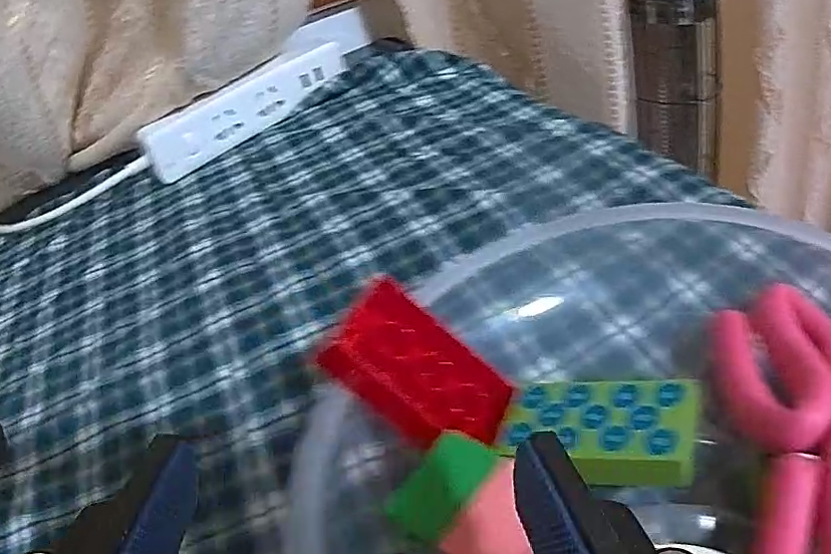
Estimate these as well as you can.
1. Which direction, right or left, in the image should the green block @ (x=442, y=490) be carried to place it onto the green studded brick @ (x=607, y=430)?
Right.
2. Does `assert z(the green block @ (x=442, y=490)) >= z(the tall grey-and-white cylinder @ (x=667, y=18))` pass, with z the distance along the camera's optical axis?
No.
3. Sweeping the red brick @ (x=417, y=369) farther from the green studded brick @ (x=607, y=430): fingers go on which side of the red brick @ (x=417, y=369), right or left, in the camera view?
Right.
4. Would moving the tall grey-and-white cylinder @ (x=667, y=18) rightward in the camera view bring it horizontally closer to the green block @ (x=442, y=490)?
No.
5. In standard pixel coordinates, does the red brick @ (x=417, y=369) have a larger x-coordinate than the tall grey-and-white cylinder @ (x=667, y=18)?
No.
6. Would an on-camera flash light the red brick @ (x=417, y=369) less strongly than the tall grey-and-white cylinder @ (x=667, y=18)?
No.
